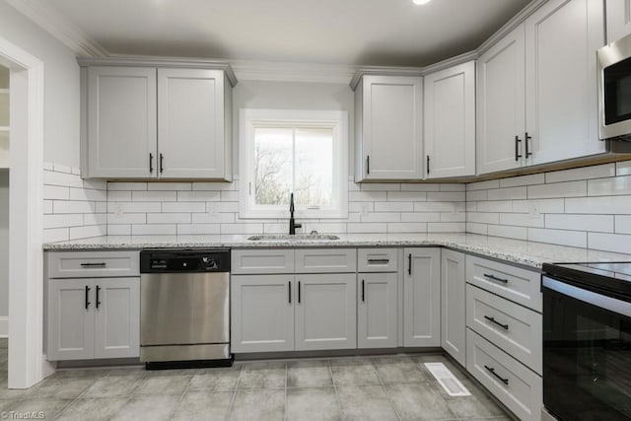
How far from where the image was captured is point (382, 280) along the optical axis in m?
2.36

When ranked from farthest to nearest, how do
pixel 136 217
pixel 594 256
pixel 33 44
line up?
pixel 136 217 → pixel 33 44 → pixel 594 256

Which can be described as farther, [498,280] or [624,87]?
[498,280]

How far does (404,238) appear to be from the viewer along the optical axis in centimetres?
254

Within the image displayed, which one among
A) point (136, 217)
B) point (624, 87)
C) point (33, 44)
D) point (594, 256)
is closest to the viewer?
point (624, 87)

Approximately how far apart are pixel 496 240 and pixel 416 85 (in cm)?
139

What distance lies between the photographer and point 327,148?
3.01 metres

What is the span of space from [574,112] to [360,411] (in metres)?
1.92

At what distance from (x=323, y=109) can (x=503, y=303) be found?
83.2 inches

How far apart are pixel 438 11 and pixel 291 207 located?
1.81 metres

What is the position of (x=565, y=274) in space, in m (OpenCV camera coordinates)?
(1.01, 0.26, 1.27)

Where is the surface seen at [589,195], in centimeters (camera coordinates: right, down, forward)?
(158, -9, 183)

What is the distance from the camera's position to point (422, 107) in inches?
104

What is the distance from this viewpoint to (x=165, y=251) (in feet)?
7.18

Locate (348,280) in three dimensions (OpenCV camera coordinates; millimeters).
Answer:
(244, 517, 2338)

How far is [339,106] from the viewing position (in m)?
2.95

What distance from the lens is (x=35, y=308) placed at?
207 cm

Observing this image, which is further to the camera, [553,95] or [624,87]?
[553,95]

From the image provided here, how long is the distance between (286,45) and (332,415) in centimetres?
260

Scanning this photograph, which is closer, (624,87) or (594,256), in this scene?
(624,87)

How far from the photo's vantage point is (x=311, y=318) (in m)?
2.32

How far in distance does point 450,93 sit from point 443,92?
0.19ft

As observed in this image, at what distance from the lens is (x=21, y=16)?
6.40 feet
